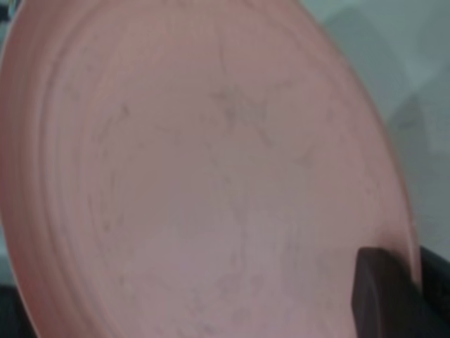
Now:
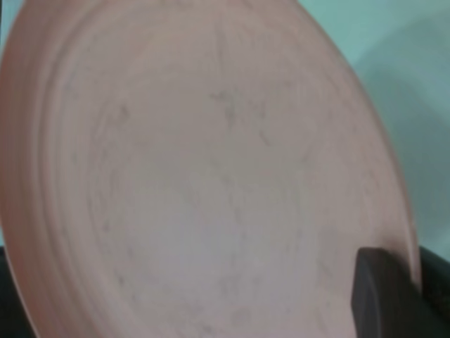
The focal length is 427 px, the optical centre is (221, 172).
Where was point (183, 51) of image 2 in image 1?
[31, 125]
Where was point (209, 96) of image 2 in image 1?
[51, 154]
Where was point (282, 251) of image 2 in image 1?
[111, 258]
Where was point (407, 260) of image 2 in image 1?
on the gripper
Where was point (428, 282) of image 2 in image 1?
on the gripper
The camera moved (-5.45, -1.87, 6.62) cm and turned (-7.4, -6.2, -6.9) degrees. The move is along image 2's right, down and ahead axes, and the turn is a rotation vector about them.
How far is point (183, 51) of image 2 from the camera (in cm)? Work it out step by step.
Match in image 1: (31, 125)
Lens distortion: small
With the camera's turn undone = (31, 125) rotated by (7.4, 6.2, 6.9) degrees = (90, 52)
Parallax in x = 90 − 183 = -93 px
Pixels from centre = 90 − 221 = -131 px
Depth = (focal length × move right − pixels from centre × move ahead) / parallax = (427 × (-5.45) − (-131) × 6.62) / (-93) = (-2327.15 − (-867.22)) / (-93) = -1459.93 / (-93) = 15.7 cm
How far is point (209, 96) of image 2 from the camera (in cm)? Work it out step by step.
Match in image 1: (51, 154)
Lens distortion: small
With the camera's turn undone = (51, 154) rotated by (7.4, 6.2, 6.9) degrees = (107, 83)
Parallax in x = 107 − 209 = -102 px
Pixels from centre = 107 − 221 = -114 px
Depth = (focal length × move right − pixels from centre × move ahead) / parallax = (427 × (-5.45) − (-114) × 6.62) / (-102) = (-2327.15 − (-754.68)) / (-102) = -1572.47 / (-102) = 15.4 cm
